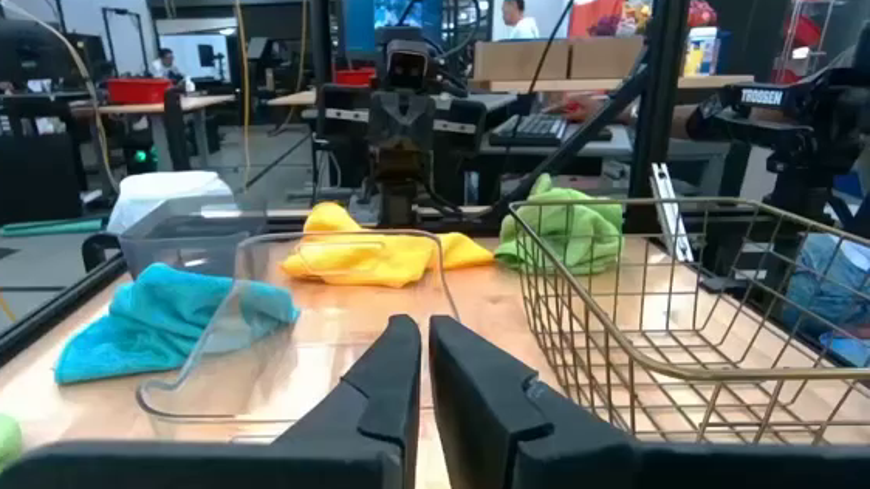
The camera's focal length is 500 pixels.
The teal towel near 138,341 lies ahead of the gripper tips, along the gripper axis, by 29.2 centimetres.
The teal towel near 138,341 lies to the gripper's left.
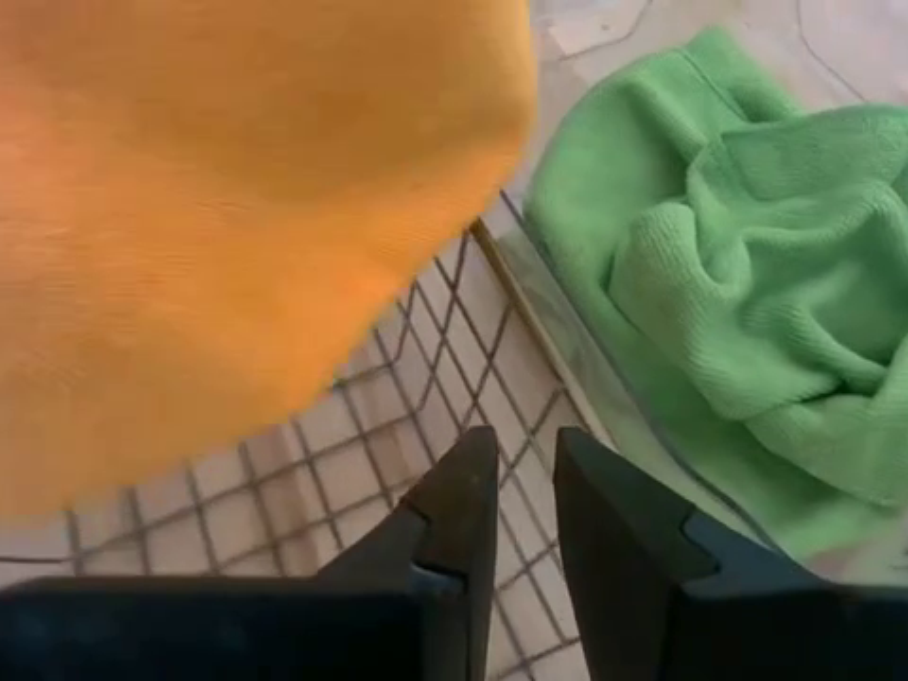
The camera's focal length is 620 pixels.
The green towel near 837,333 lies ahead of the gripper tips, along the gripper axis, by 10.6 centimetres.
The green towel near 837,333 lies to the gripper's right.
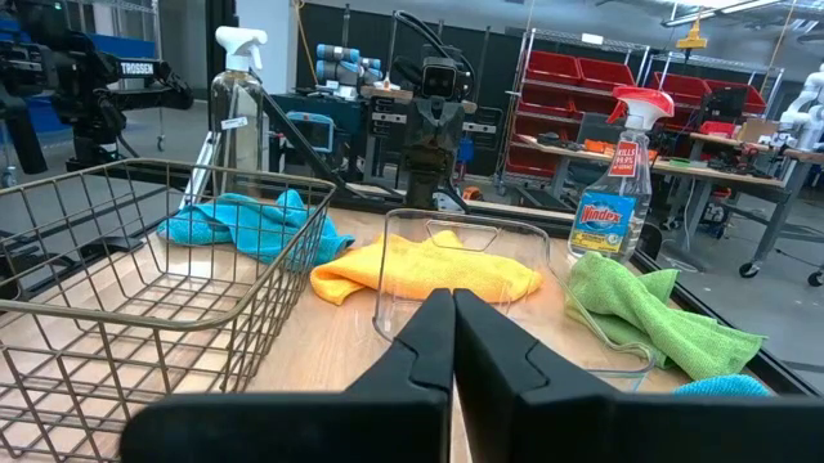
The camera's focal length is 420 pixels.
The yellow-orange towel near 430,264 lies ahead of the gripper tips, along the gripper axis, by 37.3 centimetres.
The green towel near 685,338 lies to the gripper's right.
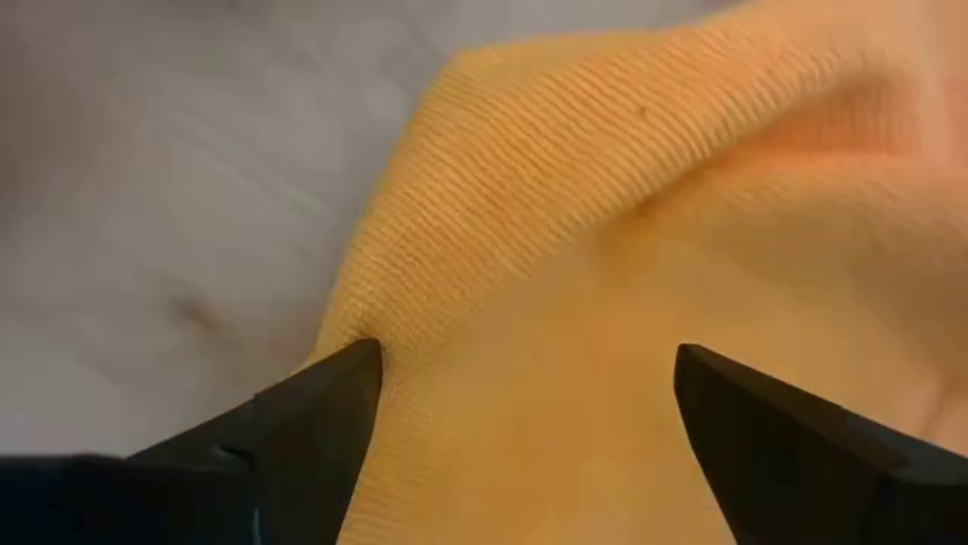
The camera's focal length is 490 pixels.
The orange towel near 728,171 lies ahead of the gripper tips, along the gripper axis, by 4.7 centimetres.
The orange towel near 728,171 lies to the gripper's right.
